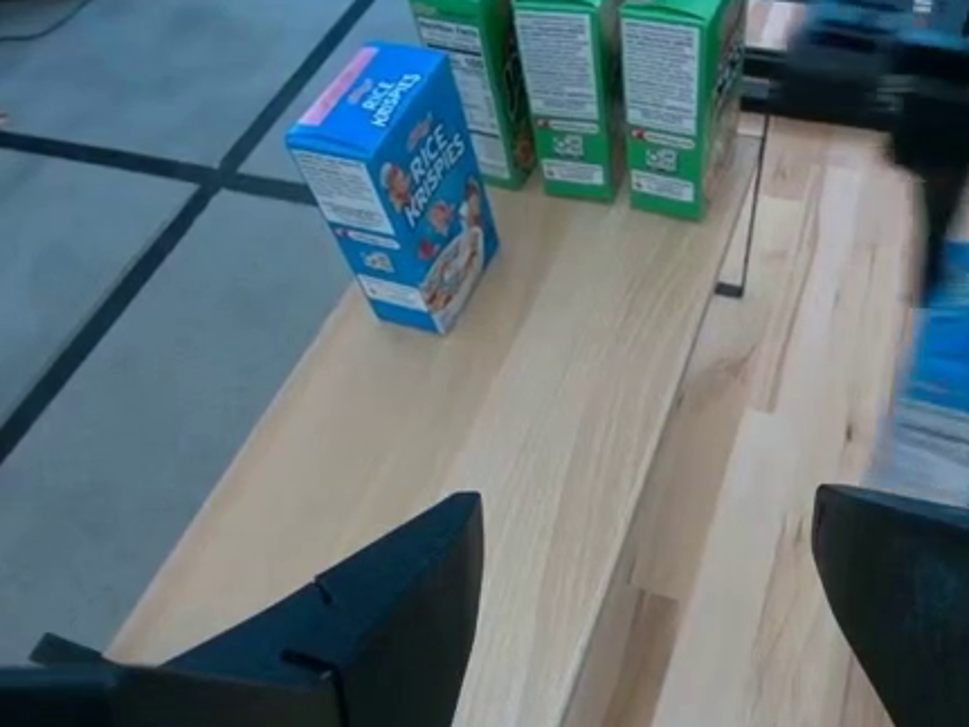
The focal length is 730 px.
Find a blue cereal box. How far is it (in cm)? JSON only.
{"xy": [378, 142], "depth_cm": 29.4}
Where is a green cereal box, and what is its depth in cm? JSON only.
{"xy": [477, 41], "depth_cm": 36.3}
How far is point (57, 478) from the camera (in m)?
1.535
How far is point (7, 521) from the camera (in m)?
1.486
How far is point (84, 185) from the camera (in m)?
2.072
